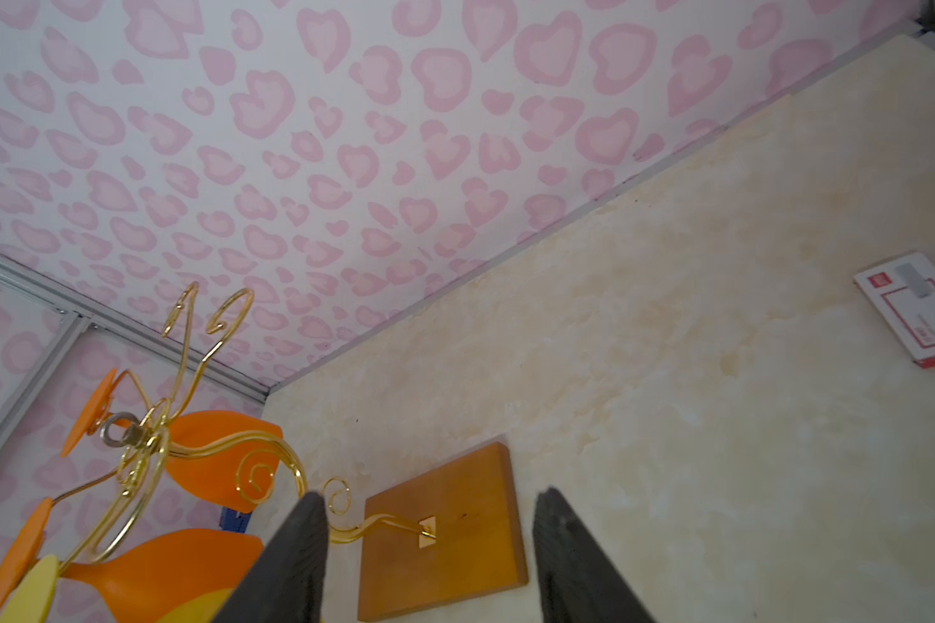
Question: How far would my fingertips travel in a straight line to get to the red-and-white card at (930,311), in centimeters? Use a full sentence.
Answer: The red-and-white card at (930,311) is located 38.9 centimeters from the end effector's fingertips.

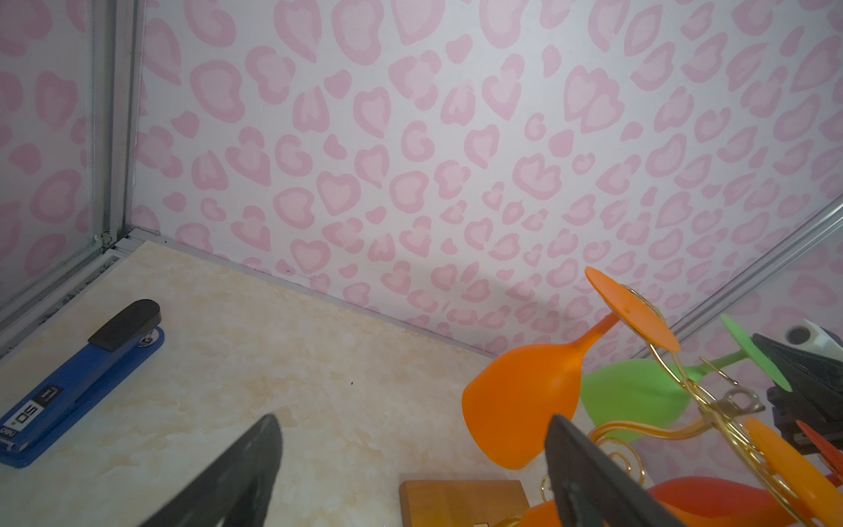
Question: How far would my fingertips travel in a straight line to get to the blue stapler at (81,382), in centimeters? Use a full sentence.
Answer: The blue stapler at (81,382) is located 36.0 centimeters from the end effector's fingertips.

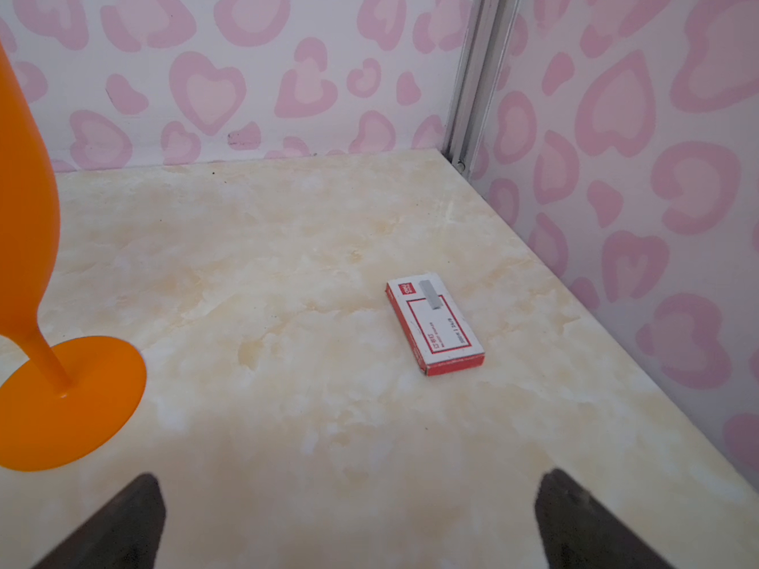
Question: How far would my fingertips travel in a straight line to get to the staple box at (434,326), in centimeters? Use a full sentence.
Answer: The staple box at (434,326) is located 16.2 centimeters from the end effector's fingertips.

